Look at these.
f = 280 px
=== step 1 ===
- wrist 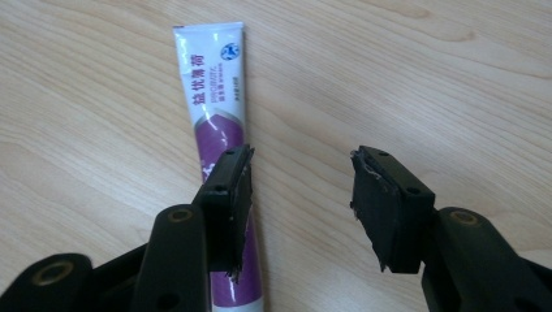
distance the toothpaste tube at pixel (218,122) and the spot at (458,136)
15.7 centimeters

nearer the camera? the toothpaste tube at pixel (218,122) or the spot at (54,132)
the toothpaste tube at pixel (218,122)

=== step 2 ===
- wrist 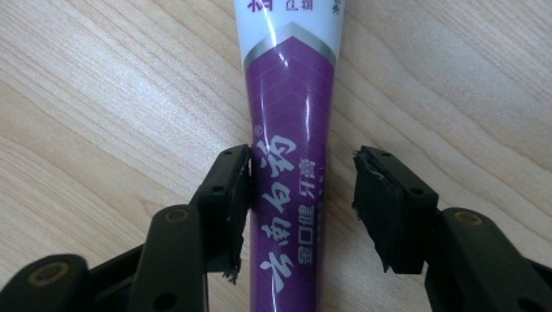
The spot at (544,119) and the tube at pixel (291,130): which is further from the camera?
the spot at (544,119)

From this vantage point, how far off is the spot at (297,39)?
8.5 centimeters

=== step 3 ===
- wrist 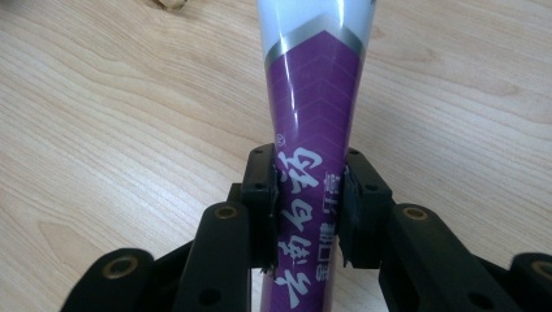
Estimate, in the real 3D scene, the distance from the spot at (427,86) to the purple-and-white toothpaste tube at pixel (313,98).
12.6 centimeters

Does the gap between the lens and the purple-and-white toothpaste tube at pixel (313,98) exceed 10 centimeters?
no

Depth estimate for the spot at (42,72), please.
21.5 centimeters

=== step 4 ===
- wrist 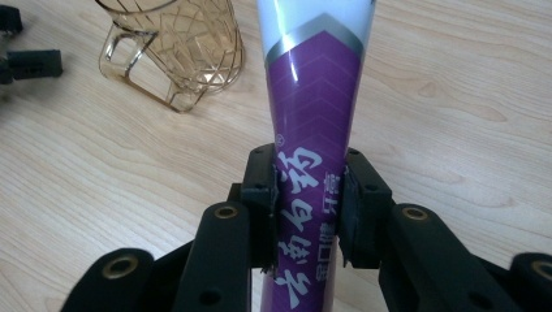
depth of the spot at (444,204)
19.8 centimeters

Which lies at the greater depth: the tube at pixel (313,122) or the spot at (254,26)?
the spot at (254,26)

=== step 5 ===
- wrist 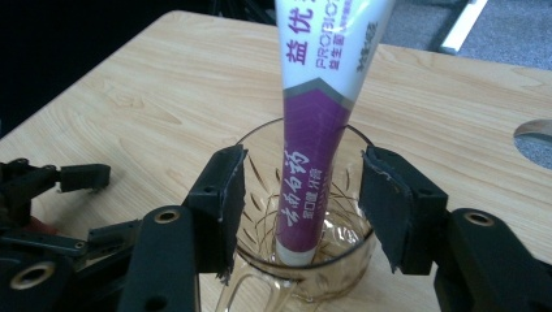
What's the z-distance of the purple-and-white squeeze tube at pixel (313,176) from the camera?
10.0 centimeters

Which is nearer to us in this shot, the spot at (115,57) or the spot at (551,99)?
the spot at (551,99)

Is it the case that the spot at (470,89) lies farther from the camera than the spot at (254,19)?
no

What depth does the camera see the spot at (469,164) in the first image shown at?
18.5 centimeters

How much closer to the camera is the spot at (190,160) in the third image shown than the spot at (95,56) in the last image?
77.1 centimeters

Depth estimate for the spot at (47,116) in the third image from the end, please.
21.0 centimeters

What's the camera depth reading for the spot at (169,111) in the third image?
19.5 centimeters

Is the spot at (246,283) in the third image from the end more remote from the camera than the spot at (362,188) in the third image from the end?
no

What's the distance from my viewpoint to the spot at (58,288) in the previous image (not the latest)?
21.6 centimeters

